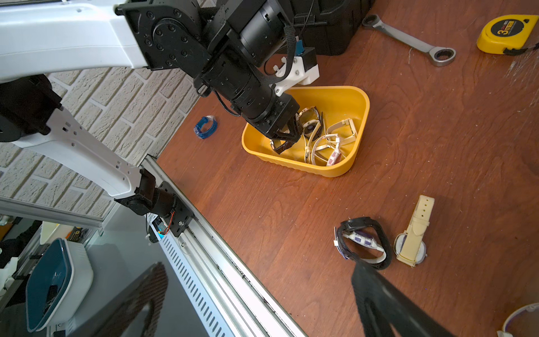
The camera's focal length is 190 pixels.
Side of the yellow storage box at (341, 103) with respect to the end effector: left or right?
Right

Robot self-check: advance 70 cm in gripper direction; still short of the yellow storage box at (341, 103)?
No

